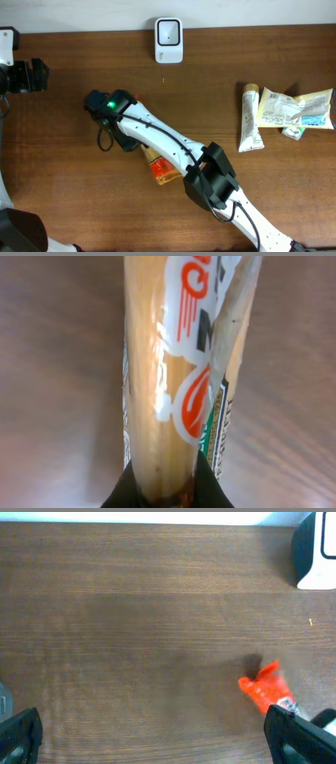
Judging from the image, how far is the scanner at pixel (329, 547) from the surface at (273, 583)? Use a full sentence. The scanner at pixel (329, 547) and the surface at (273, 583) are 97 mm apart.
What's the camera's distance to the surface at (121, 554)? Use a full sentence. The camera sees the surface at (121, 554) at a depth of 414 mm.
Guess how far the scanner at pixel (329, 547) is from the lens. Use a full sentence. The scanner at pixel (329, 547) has a depth from the camera of 388 mm.
